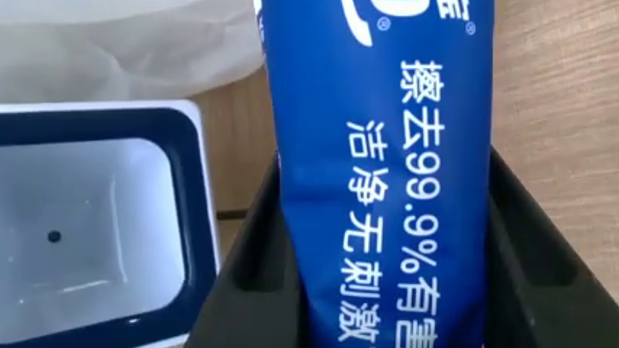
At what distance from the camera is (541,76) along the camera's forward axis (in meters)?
0.307

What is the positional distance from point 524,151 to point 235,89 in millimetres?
198

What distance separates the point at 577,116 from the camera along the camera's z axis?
0.290 m

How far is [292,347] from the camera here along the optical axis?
7.2 cm

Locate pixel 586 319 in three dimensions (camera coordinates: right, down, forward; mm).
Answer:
(44, 23, 73)

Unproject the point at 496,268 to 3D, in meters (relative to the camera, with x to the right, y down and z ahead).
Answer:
(0.034, 0.017, 0.085)

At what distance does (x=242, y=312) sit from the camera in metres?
0.079

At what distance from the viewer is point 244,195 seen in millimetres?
281

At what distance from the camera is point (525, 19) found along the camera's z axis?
31.5 cm

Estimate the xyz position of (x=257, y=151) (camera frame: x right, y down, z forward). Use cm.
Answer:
(-3.0, -1.4, 29.0)

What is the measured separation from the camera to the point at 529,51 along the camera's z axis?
1.029ft

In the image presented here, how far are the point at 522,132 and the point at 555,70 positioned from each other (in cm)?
4.6

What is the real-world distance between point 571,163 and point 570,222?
3.8 centimetres

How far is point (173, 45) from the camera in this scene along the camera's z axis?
25.3cm

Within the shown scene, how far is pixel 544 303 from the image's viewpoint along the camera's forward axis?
7.6 cm
